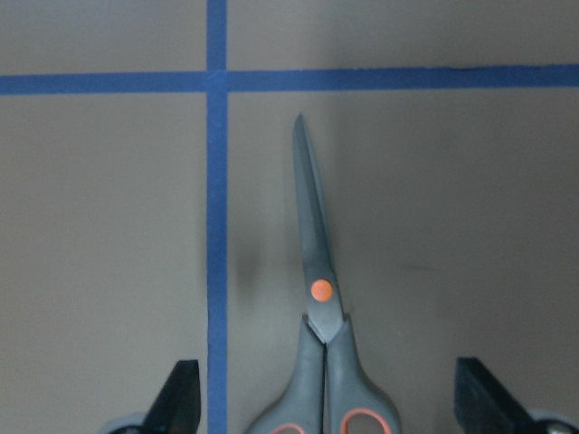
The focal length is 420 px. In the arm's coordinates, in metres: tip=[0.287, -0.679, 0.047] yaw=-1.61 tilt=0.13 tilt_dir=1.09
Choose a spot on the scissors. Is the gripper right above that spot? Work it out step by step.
Scissors: pixel (318, 299)
Where the gripper would land: (327, 338)
Gap right in the image ≈ -0.005 m
Gap up in the image ≈ 0.018 m
Image right, in the arm's axes = (cos(yaw), sin(yaw)) = (cos(-1.61), sin(-1.61)) = (-0.039, -0.999)
Image up, in the arm's axes = (-sin(yaw), cos(yaw)) = (0.999, -0.039)
Move = gap right × image right + gap up × image up = -0.005 × (-0.039, -0.999) + 0.018 × (0.999, -0.039) = (0.018, 0.004) m
New position = tip + move = (0.287, -0.679) + (0.018, 0.004) = (0.305, -0.675) m
Length of the move = √(0.018² + 0.004²) = 0.018 m
Lined up (within 0.02 m)? 0.018 < 0.02, so yes
